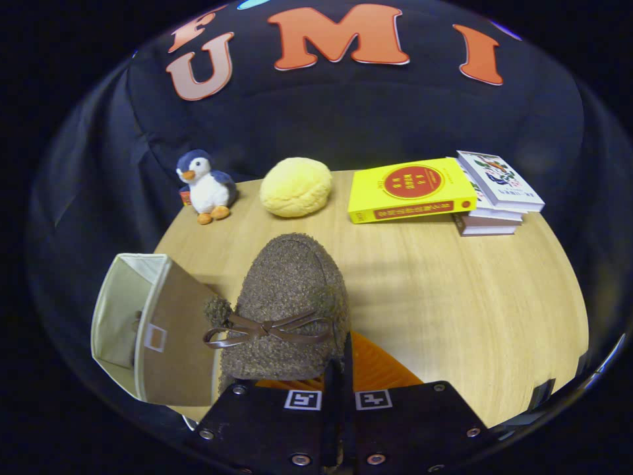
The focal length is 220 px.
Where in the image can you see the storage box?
(156, 330)

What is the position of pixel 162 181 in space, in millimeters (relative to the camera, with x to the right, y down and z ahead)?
(-751, -314, 815)

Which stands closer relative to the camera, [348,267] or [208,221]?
[348,267]

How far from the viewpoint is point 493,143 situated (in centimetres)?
44.7

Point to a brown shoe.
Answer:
[288, 310]

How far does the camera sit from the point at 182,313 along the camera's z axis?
258mm

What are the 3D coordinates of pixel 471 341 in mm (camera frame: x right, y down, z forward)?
(240, 189, 239)

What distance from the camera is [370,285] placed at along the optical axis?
356mm

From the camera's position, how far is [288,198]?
0.46m

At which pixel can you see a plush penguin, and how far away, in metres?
(206, 188), 0.532 metres

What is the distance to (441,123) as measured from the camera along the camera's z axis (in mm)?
466

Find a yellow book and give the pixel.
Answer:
(410, 189)

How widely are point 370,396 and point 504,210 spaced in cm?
46.3

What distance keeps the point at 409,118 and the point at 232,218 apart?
0.59 metres

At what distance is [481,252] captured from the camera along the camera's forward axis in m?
0.34

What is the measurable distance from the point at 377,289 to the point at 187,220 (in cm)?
62.0

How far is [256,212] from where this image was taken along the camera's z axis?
22.31 inches

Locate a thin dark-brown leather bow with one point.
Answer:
(268, 328)

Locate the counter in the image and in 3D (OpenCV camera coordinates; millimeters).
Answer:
(459, 297), at (240, 115, 295)

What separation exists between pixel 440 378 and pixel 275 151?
827 millimetres

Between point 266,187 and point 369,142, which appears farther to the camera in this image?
point 369,142

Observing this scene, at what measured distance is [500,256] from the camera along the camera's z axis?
31.5cm

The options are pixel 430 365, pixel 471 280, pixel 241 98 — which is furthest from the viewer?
pixel 241 98
